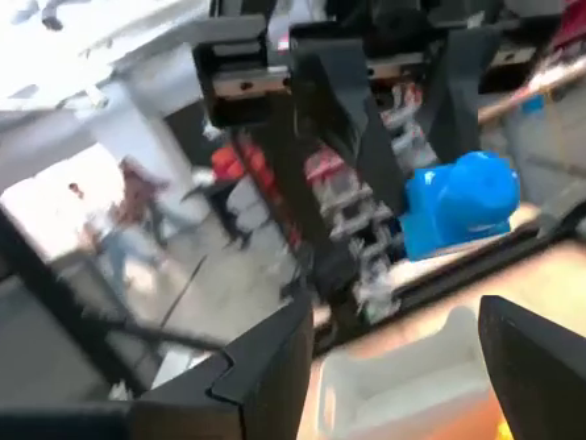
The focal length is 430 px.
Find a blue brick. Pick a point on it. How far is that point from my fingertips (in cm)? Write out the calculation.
Where the fingertips would meet: at (394, 312), depth ≈ 10.9 cm
Blue brick: at (460, 202), depth ≈ 15.4 cm
Ahead = object depth − fingertip depth = 15.4 − 10.9 = 4.5 cm
Right of the fingertips ≈ 2.8 cm
Down from the fingertips ≈ -3.2 cm
Total distance = √(ahead² + right² + down²) = √(4.5² + 2.8² + (-3.2)²) = 6.2 cm
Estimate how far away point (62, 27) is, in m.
3.74
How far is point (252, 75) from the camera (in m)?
0.20
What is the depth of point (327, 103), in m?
0.20
